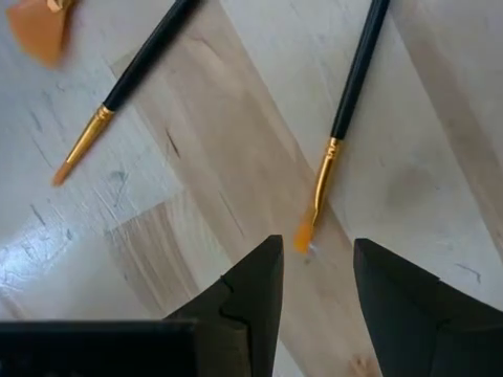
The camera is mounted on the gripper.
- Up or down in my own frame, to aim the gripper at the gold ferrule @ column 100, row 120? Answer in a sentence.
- In the gripper frame, the vertical direction toward the gold ferrule @ column 100, row 120 is up.
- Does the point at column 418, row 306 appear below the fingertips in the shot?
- Yes.
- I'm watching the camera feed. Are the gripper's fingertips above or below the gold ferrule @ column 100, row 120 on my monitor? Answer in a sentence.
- The gripper's fingertips appear below the gold ferrule @ column 100, row 120 in the image.
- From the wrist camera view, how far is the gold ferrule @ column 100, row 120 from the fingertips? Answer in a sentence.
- Measured at the fingertips, my distance to the gold ferrule @ column 100, row 120 is 87 millimetres.
